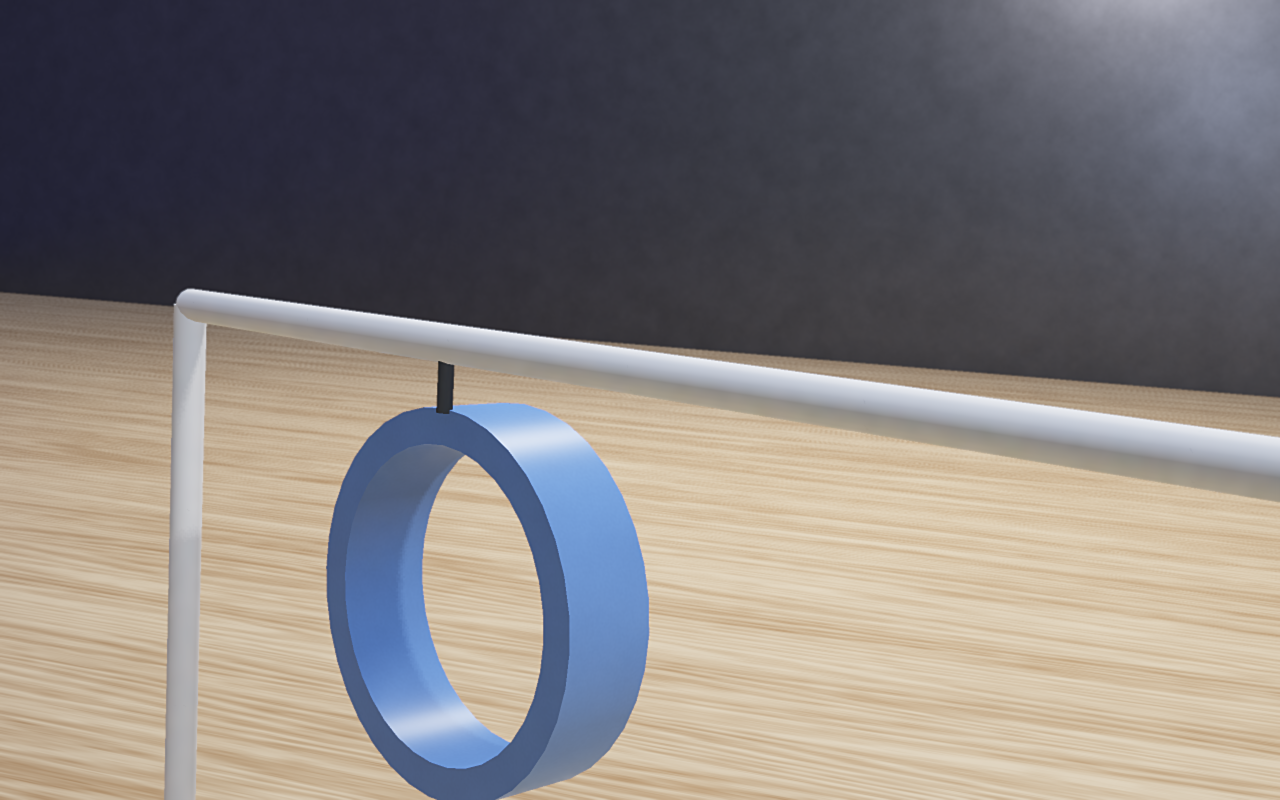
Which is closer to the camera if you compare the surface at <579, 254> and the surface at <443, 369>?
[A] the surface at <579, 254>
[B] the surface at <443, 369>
[B] the surface at <443, 369>
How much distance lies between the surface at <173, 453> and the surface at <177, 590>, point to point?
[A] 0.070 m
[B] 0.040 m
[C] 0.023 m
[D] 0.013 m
[B] 0.040 m
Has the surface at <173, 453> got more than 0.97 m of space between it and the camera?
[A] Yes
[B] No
[B] No
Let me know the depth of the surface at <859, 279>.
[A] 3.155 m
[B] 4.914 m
[A] 3.155 m
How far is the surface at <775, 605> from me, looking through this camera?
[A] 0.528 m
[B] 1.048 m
[B] 1.048 m
